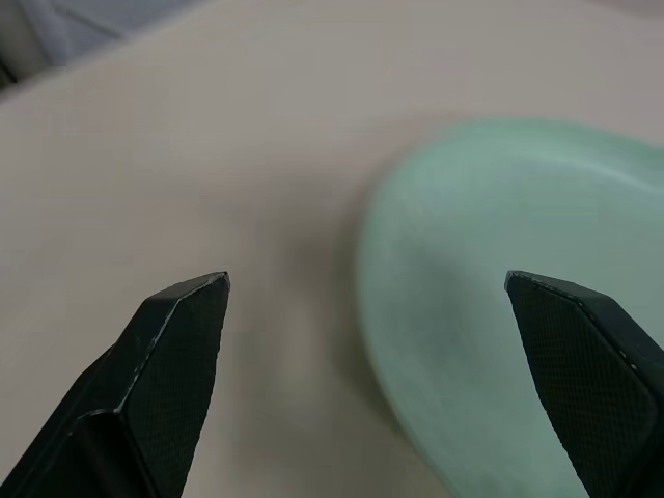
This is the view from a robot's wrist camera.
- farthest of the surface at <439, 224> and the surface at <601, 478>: surface at <439, 224>
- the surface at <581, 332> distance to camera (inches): 3
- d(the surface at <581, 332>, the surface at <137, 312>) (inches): 3
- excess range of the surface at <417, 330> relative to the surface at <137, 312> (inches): 3
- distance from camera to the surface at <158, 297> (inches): 3
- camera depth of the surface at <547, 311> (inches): 3
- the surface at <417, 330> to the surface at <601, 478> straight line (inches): 3
